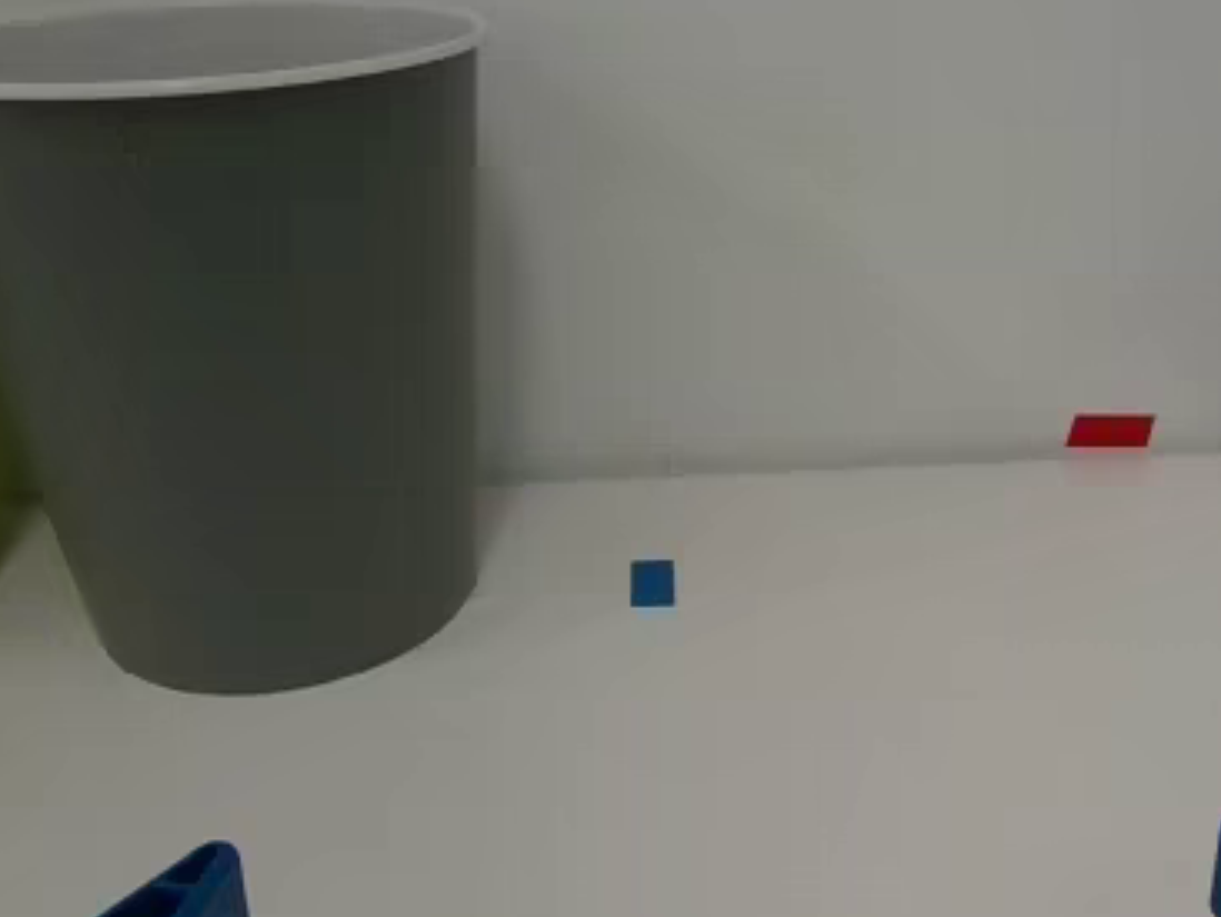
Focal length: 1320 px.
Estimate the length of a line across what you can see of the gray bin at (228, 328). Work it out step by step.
Real size ≈ 27.4 cm
Opposite edges: (208, 8), (208, 688)
Size in the image = 688 - 8 = 680 px
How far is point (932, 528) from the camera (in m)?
0.611
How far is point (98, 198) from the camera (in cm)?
38.3
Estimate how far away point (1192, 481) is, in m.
0.657
